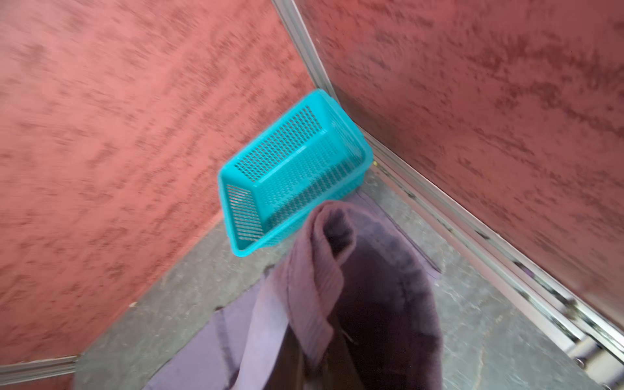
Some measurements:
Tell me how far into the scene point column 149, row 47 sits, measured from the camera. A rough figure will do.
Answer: The depth is 38 cm.
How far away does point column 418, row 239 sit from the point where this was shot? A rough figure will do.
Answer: That's 41 cm.
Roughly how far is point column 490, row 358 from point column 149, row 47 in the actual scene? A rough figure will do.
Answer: About 71 cm.
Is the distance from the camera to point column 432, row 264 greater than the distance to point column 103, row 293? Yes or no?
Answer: No.
